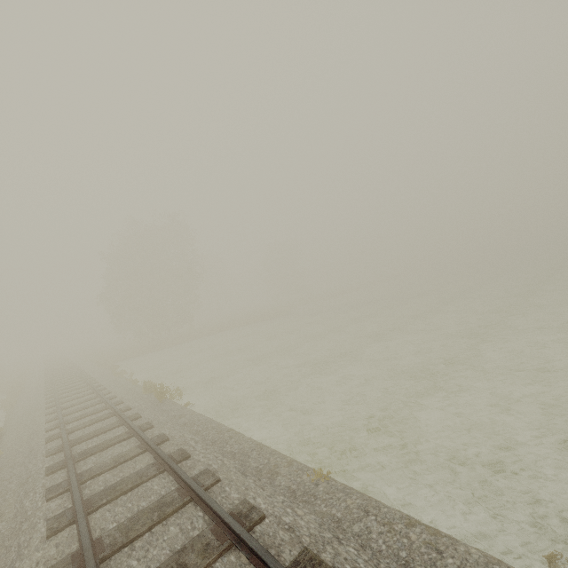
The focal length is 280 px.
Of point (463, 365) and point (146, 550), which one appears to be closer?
point (146, 550)

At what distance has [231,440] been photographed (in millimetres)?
7004

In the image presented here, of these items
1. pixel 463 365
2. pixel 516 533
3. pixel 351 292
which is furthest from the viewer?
pixel 351 292

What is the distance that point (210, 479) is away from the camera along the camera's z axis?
5266mm

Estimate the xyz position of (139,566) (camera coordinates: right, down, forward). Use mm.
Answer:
(-1942, 3806, 3824)

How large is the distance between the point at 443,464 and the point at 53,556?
727cm

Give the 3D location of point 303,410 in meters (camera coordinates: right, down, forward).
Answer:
(0.70, 4.63, 10.40)

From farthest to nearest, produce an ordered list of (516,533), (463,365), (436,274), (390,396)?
(436,274) > (463,365) > (390,396) > (516,533)

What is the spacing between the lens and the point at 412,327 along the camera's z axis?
18.9 metres

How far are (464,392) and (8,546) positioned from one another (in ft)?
37.7

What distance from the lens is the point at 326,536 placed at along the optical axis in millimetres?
3701

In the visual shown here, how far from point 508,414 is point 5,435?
18.7 metres

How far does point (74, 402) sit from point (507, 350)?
19.4m

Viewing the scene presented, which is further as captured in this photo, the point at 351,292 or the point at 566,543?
the point at 351,292

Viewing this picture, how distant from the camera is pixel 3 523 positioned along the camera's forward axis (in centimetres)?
565

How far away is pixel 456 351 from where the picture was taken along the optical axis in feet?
42.7

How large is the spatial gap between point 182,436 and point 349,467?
171 inches

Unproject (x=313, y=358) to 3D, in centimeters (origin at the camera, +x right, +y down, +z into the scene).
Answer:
(177, 447, 1694)

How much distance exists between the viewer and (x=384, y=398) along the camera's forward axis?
10000 mm

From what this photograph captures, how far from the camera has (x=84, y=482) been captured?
620cm

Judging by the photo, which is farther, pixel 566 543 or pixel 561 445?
pixel 561 445
